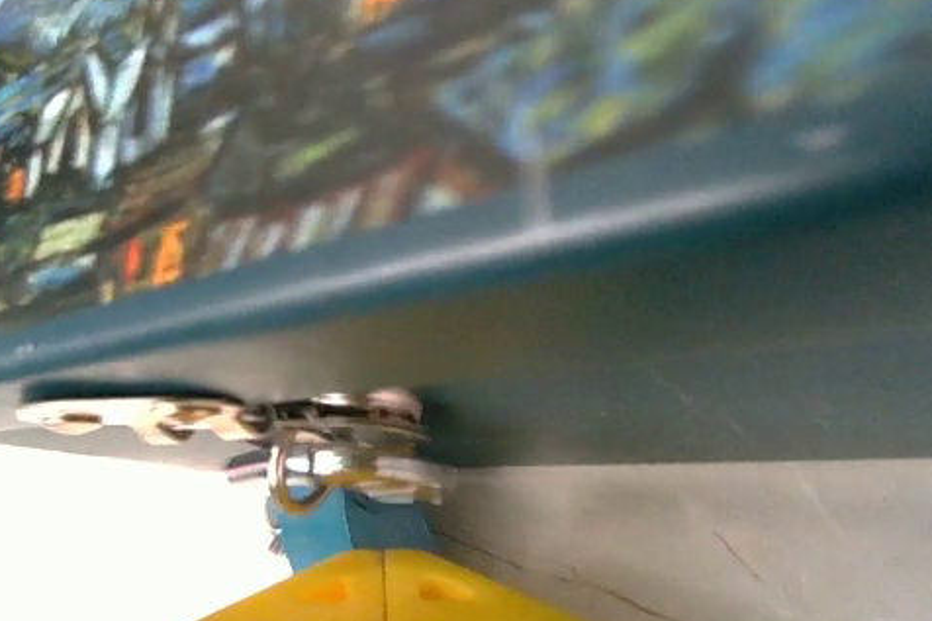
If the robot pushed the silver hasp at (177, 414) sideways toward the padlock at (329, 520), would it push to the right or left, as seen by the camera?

Right

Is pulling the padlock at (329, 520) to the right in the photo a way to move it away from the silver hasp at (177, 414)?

Yes

